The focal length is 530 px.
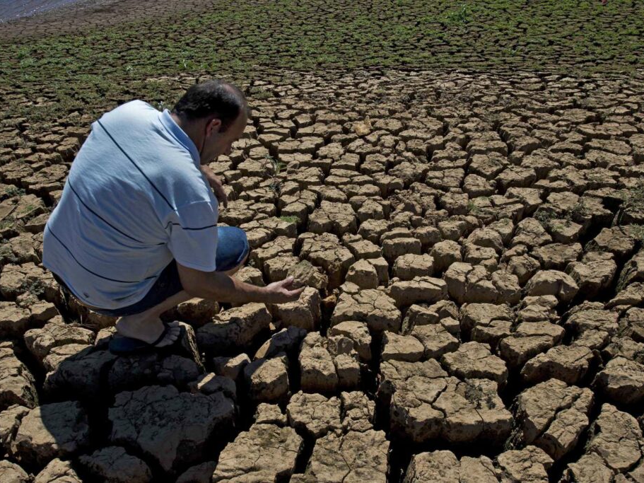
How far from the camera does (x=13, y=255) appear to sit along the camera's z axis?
3.00 metres

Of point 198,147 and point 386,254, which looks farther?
point 386,254

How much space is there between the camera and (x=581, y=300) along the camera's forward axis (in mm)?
2701

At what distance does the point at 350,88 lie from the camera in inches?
217

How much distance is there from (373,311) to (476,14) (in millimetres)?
7660

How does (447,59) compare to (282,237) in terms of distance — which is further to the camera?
(447,59)

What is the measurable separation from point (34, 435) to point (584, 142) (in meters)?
4.17

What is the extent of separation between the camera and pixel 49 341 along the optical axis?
2372mm

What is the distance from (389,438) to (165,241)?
1153 millimetres

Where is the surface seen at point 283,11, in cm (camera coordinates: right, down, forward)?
(-70, -417, 958)

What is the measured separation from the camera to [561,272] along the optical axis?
2.74 m

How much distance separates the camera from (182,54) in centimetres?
712

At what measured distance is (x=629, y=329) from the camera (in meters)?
2.38

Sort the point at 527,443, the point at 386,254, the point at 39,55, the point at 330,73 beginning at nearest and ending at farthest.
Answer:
the point at 527,443 → the point at 386,254 → the point at 330,73 → the point at 39,55

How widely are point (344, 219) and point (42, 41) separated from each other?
7.34 m

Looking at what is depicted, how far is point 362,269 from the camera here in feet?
9.18

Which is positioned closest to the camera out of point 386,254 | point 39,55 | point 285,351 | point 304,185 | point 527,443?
point 527,443

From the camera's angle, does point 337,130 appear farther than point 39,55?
No

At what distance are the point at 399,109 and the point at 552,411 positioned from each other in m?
3.43

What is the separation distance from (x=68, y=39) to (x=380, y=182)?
691 cm

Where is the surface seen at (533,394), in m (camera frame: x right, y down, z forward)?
(0.84, 0.61, 2.10)

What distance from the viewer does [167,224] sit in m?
1.84

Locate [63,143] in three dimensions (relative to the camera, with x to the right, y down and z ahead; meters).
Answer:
(-2.13, -0.81, 4.37)
